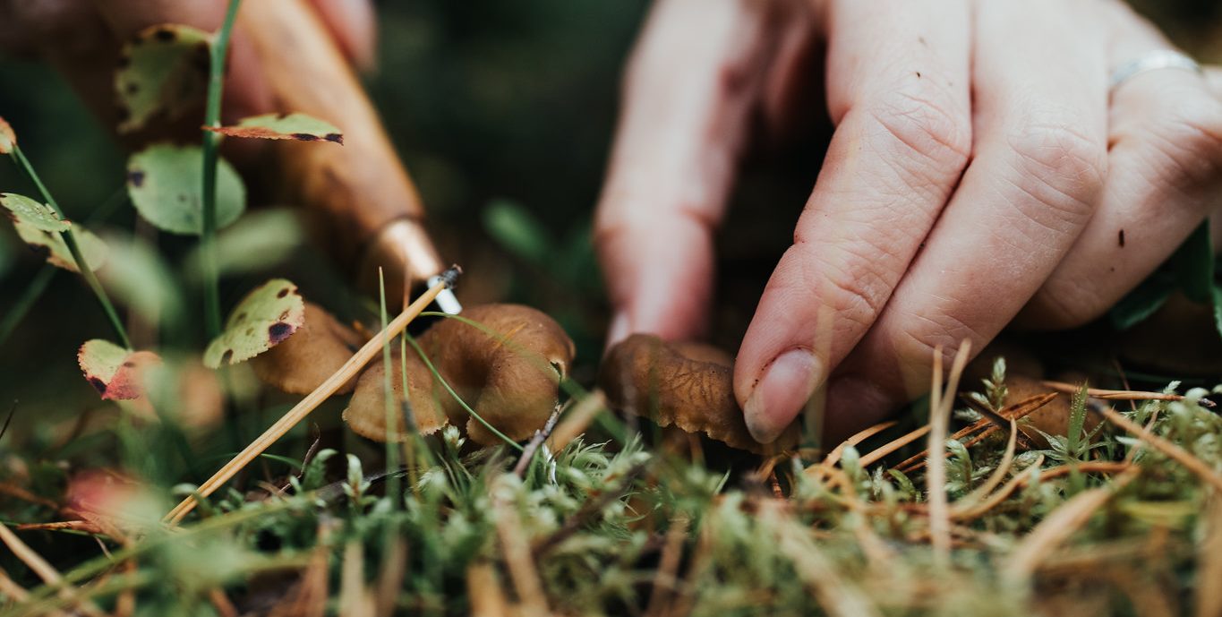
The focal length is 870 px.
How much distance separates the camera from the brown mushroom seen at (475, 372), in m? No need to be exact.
~0.13 m
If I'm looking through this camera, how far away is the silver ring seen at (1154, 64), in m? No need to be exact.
~0.15 m
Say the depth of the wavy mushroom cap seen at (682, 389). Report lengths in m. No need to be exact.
~0.13 m
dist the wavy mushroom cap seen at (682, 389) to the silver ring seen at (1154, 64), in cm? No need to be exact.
~11 cm
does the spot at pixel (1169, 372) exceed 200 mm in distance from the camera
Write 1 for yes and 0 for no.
0
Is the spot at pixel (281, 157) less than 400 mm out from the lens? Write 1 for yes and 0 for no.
1
